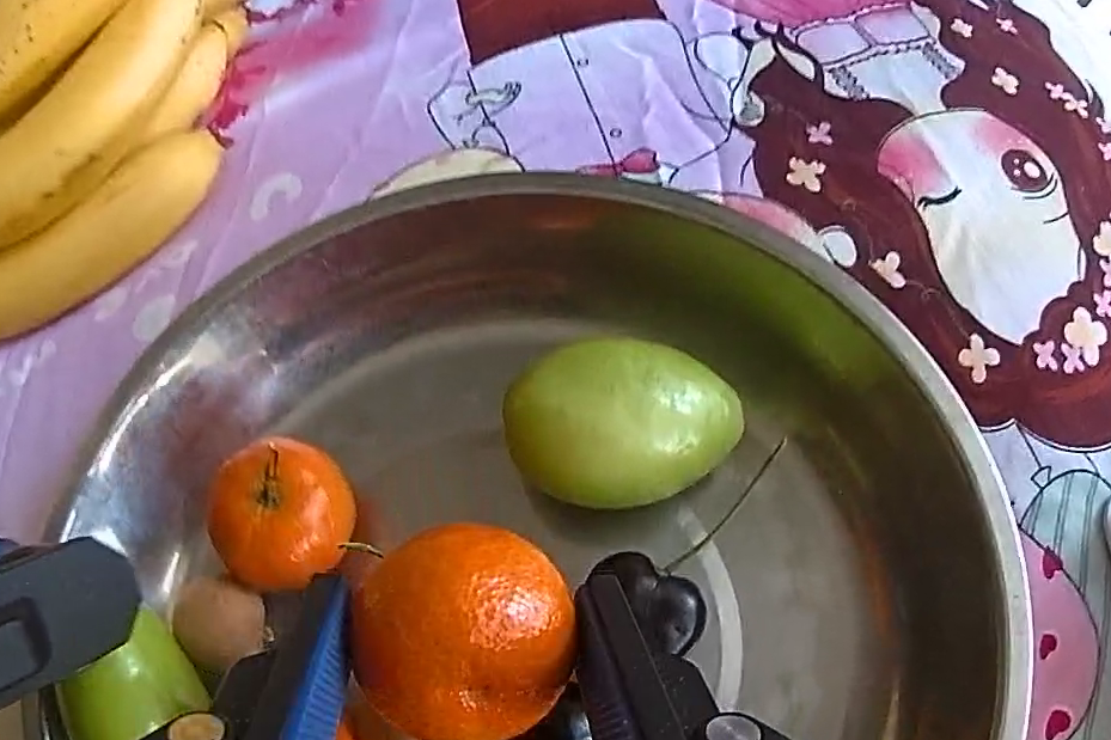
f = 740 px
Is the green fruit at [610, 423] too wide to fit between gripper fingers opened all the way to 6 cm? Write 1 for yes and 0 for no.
0
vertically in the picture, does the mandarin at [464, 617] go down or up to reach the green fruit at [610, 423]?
up
